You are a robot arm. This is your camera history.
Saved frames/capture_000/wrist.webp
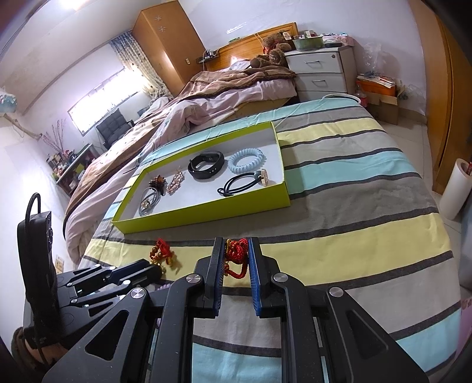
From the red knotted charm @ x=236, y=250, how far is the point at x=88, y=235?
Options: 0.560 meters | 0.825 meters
0.825 meters
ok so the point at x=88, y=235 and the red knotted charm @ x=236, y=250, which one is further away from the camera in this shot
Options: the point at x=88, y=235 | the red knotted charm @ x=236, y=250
the point at x=88, y=235
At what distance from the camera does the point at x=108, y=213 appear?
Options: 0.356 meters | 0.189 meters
0.356 meters
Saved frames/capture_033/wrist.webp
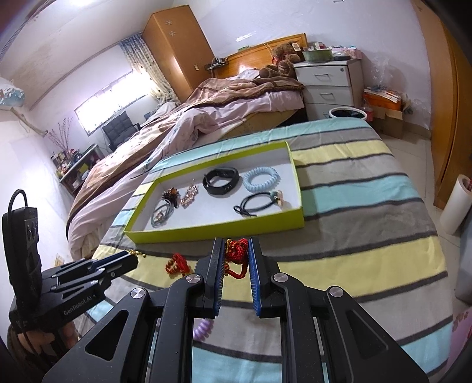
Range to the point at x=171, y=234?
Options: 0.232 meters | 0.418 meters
0.232 meters
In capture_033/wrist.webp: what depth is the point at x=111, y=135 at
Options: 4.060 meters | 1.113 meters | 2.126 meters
2.126 meters
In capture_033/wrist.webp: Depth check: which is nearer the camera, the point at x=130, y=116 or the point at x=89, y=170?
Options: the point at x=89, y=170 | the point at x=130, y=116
the point at x=89, y=170
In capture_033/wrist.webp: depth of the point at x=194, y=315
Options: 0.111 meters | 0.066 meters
0.066 meters
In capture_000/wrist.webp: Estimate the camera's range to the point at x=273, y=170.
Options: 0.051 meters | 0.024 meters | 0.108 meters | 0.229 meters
0.229 meters
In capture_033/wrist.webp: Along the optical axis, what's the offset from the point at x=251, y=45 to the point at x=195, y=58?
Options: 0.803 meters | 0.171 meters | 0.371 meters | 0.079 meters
0.371 meters
